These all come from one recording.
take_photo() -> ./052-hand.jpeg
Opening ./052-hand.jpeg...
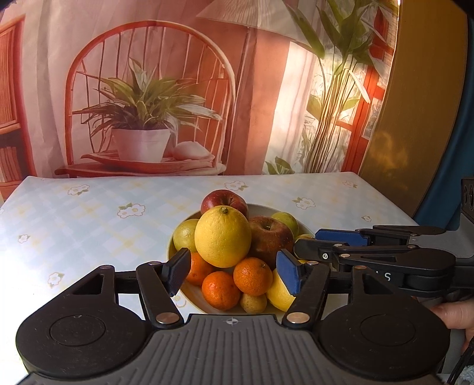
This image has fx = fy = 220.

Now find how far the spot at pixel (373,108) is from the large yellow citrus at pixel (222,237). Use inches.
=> 27.0 in
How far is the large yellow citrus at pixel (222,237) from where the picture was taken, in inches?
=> 7.6 in
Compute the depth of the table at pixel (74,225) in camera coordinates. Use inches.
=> 10.7 in
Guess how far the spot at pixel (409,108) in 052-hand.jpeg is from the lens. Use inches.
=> 20.5 in
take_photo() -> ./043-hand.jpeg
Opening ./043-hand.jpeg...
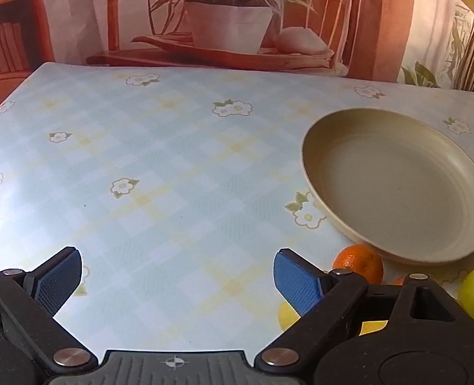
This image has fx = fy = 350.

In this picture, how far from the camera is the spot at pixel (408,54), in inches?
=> 22.4 in
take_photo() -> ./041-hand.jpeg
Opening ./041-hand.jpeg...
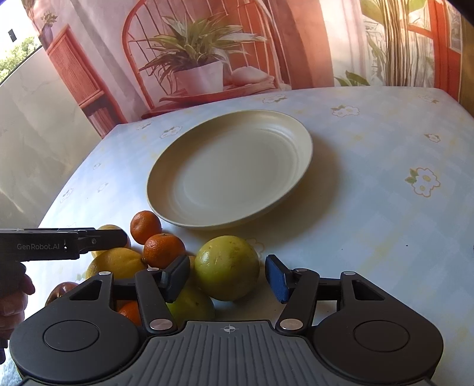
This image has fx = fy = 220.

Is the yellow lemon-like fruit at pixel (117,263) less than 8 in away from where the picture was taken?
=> yep
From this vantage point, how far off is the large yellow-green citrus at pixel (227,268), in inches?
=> 5.0 in
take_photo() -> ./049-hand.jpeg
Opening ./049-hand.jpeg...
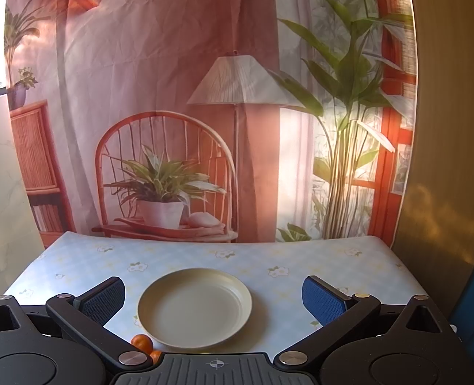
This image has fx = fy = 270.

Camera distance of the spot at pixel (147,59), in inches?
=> 23.3 in
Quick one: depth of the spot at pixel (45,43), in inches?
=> 21.9 in
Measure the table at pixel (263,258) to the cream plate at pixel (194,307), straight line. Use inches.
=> 8.2 in
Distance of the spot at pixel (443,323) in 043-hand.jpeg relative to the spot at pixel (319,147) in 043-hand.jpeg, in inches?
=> 10.5 in
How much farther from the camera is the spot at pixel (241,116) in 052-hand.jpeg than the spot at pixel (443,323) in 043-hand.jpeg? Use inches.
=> 17.2 in
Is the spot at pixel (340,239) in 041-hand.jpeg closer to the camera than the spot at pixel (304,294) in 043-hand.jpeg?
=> nope
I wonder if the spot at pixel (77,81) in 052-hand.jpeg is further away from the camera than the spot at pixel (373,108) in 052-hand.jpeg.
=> nope
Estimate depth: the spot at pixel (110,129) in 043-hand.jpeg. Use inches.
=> 14.0 in
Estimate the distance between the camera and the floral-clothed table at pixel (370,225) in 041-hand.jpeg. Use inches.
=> 6.2 in
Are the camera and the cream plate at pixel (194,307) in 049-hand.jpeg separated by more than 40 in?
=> nope
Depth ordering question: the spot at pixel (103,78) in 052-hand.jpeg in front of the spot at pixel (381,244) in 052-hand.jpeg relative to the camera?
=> nope
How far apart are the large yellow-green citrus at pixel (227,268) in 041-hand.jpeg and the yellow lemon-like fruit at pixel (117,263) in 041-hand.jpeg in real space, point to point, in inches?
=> 3.5 in
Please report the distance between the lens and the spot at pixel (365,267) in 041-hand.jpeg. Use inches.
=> 5.5 in
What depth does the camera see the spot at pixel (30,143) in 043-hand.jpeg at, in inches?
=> 13.0 in
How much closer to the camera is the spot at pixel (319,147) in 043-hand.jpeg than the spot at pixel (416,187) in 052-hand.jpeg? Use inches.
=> 12.0 in
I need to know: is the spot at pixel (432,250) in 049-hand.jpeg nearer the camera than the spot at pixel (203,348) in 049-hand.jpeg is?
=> nope
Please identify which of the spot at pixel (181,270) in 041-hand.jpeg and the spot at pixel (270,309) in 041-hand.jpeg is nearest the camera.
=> the spot at pixel (181,270) in 041-hand.jpeg
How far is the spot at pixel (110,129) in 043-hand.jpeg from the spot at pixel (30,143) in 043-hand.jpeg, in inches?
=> 3.5 in
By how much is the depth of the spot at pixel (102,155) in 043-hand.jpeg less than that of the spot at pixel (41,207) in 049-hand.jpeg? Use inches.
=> 17.1 in
